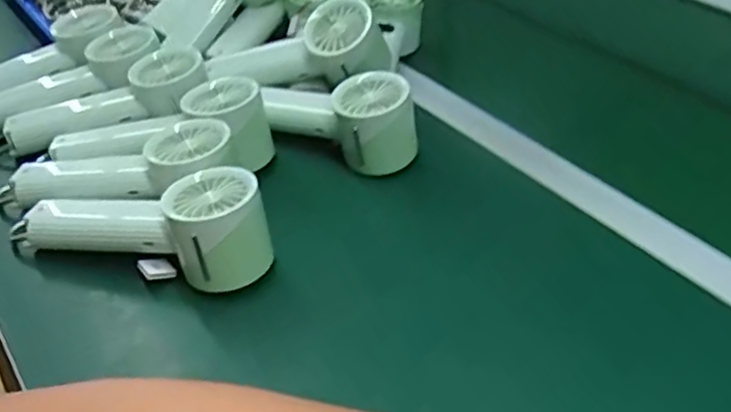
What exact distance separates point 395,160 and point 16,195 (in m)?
0.29

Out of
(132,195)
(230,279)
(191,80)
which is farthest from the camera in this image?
(191,80)

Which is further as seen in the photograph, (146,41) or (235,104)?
(146,41)

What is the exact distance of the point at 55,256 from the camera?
491 millimetres

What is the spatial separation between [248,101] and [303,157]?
7.1 centimetres

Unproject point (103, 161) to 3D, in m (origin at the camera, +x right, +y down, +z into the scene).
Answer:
(-0.202, -0.035, 0.518)

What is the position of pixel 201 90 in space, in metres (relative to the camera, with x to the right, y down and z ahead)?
(-0.135, -0.094, 0.550)

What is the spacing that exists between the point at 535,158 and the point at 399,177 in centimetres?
11.3

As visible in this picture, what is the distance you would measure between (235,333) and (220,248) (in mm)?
69

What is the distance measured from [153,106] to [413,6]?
0.962ft

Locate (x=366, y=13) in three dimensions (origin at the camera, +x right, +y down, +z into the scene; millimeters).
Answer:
(0, -162, 564)

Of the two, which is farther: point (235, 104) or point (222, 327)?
point (235, 104)

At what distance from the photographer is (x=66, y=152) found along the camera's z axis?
53.7 centimetres

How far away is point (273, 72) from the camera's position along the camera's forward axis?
2.012 ft

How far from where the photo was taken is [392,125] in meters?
0.53

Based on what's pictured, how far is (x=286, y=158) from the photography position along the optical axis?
567 millimetres

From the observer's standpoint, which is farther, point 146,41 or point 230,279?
point 146,41

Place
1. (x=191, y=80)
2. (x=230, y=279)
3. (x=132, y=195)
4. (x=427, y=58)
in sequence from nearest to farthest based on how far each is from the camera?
(x=230, y=279), (x=132, y=195), (x=191, y=80), (x=427, y=58)

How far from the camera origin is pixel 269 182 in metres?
0.55

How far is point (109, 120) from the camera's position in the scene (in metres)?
0.57

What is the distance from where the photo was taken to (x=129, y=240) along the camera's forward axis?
1.506 feet

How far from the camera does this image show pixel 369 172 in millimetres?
550

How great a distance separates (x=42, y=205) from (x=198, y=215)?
5.49 inches
